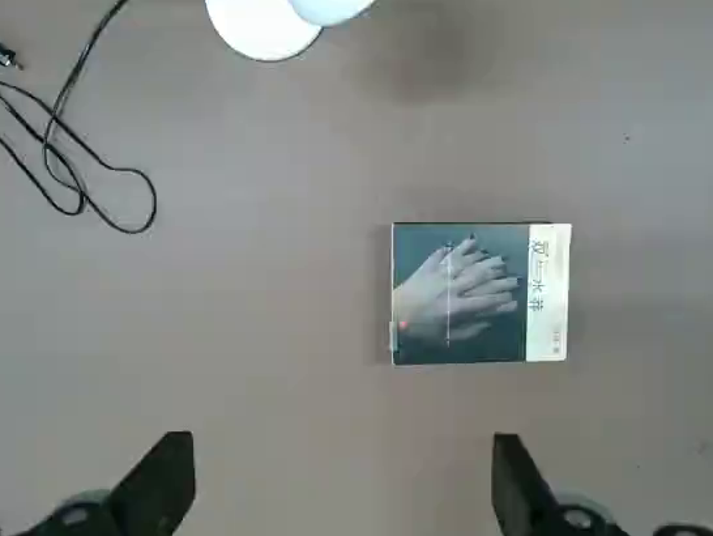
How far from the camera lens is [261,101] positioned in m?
0.598

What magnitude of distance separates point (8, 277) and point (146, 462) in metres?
0.639

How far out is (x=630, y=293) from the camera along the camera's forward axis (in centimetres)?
60.5

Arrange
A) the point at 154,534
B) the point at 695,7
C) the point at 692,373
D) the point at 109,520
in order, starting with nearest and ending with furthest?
1. the point at 109,520
2. the point at 154,534
3. the point at 695,7
4. the point at 692,373

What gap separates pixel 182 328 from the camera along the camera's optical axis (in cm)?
63.2

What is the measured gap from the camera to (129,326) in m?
0.634

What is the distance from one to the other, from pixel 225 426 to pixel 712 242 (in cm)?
64.0

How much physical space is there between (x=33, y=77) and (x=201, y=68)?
201 millimetres

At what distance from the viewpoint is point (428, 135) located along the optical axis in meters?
0.595

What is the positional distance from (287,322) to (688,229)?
497 mm

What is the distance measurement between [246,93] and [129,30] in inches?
5.97

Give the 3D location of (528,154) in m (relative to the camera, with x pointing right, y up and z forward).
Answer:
(0.203, 0.133, 0.593)

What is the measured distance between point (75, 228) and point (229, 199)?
193 mm

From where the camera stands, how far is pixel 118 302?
632mm

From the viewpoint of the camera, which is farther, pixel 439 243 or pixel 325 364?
pixel 325 364

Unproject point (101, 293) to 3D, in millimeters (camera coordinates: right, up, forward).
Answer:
(-314, -32, 631)

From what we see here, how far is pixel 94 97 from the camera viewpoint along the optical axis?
60.6 centimetres

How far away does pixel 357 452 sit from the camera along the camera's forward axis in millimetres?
640

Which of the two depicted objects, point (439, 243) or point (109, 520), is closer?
point (109, 520)

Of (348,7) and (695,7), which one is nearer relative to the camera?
(348,7)

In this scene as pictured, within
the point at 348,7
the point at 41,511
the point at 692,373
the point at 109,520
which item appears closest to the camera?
the point at 109,520

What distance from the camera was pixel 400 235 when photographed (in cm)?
57.6

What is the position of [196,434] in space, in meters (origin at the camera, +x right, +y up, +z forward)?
(-0.203, -0.212, 0.646)
